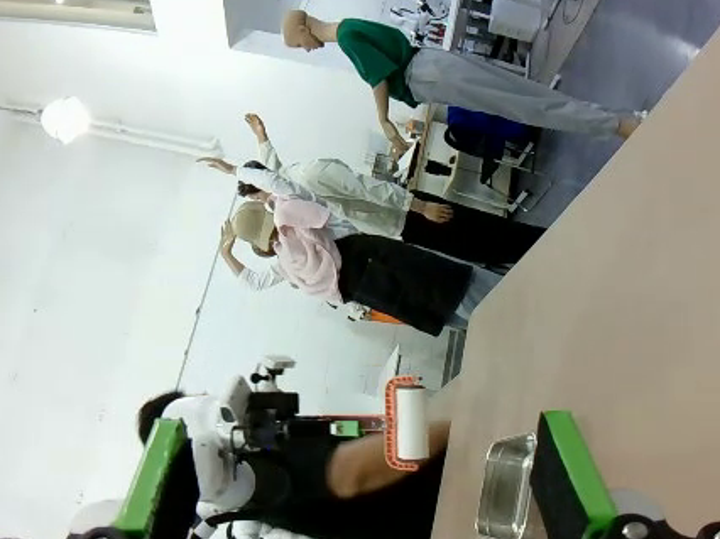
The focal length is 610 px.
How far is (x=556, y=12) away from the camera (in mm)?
4180

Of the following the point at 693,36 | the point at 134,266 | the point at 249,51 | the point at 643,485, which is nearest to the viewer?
the point at 643,485

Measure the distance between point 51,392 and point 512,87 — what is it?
354.2 centimetres

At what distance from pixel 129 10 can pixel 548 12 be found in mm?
3079

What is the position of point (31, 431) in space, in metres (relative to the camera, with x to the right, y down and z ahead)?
(-2.279, 1.118, 3.721)

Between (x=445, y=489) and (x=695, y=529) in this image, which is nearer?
(x=695, y=529)

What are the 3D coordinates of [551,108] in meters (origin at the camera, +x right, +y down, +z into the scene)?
(0.792, -0.666, 2.395)

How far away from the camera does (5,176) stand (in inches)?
167.54

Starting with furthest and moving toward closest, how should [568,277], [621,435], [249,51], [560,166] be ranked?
[249,51] → [560,166] → [568,277] → [621,435]

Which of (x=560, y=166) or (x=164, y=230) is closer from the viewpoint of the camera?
(x=560, y=166)

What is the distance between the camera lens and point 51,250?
4.201m

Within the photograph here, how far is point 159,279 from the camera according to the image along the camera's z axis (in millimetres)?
4401

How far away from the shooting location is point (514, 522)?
2.387 ft

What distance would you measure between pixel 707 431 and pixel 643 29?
274.6cm

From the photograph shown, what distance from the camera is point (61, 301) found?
13.453 feet

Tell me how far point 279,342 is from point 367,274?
2.298 metres

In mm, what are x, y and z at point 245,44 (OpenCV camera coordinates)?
(-773, -1512, 3896)

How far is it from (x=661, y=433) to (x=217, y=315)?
167.39 inches

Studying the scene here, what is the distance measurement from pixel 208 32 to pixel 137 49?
0.595m

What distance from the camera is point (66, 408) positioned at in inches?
152.26

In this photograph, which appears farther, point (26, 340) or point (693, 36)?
point (26, 340)

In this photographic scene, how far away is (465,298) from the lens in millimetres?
2439

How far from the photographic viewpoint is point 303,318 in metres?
4.670
